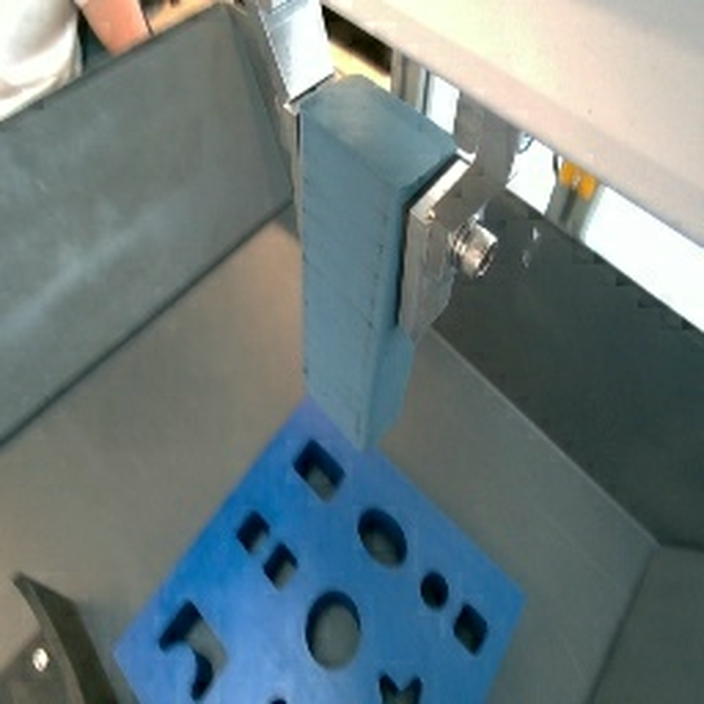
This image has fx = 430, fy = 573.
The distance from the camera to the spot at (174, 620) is 33.2 centimeters.
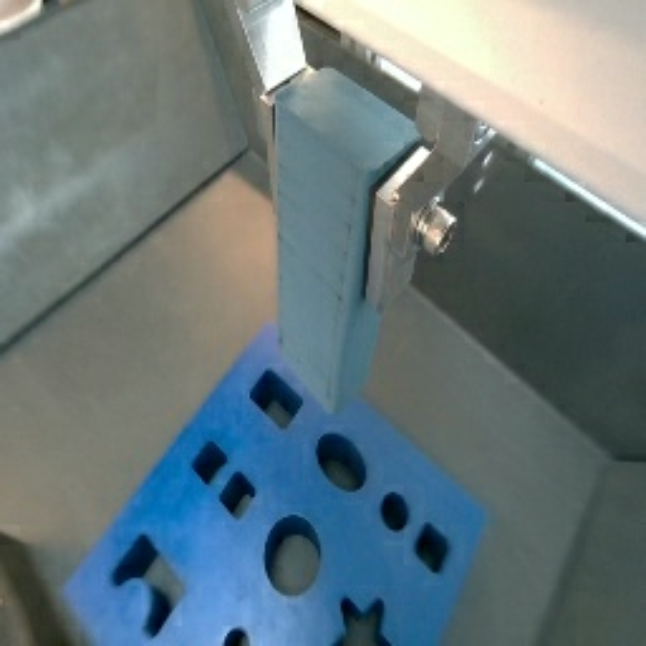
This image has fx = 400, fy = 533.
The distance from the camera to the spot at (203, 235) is 49.8 centimeters.
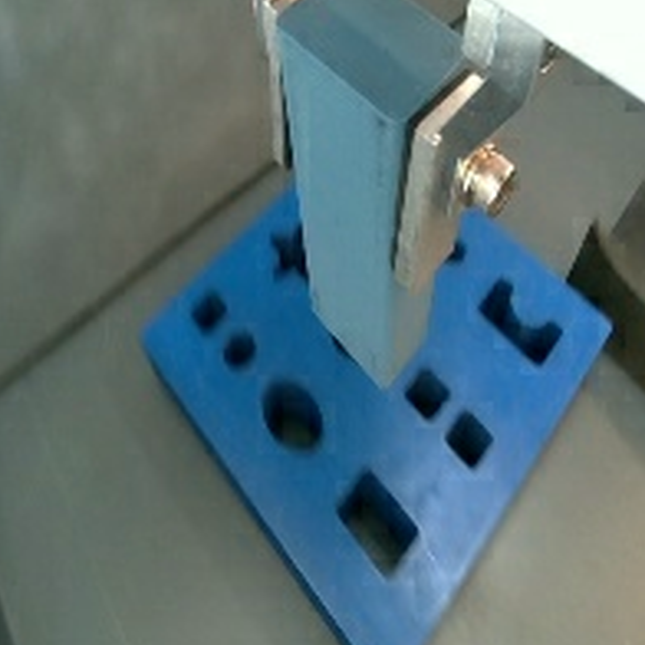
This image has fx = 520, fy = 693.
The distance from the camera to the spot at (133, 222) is 42.1 centimeters.
